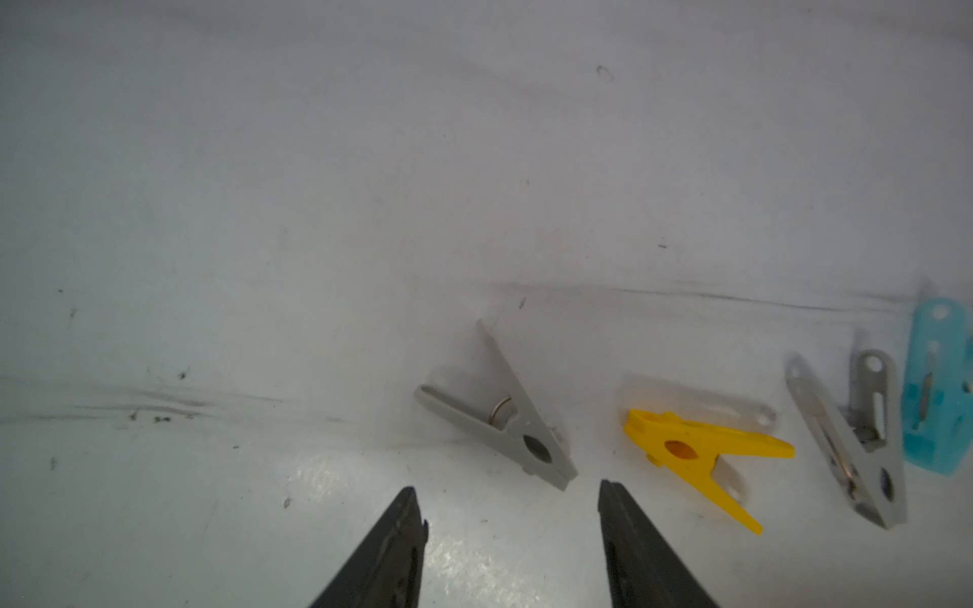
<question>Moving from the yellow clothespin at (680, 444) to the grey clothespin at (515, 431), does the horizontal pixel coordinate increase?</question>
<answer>no</answer>
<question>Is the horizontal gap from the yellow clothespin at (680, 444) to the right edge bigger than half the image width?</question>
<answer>no</answer>
